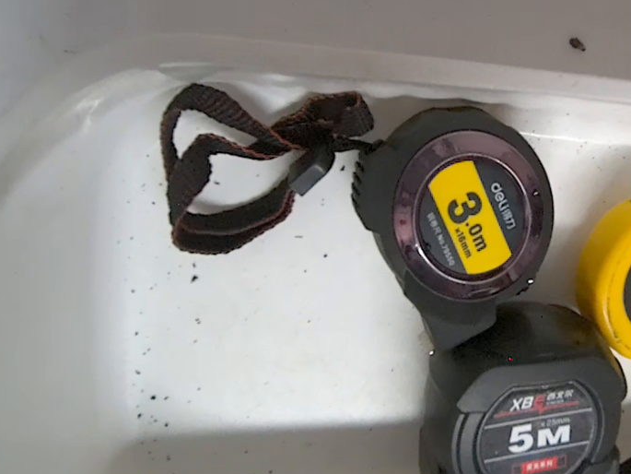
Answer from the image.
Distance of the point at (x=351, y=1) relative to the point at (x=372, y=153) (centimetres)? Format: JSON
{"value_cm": 5.4}
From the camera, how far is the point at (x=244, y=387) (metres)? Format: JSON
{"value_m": 0.235}
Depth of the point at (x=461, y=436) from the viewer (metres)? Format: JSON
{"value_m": 0.192}
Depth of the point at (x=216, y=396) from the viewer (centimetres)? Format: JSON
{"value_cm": 23.6}
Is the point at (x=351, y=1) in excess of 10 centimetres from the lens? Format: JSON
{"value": true}
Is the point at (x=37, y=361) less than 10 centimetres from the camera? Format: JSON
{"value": false}
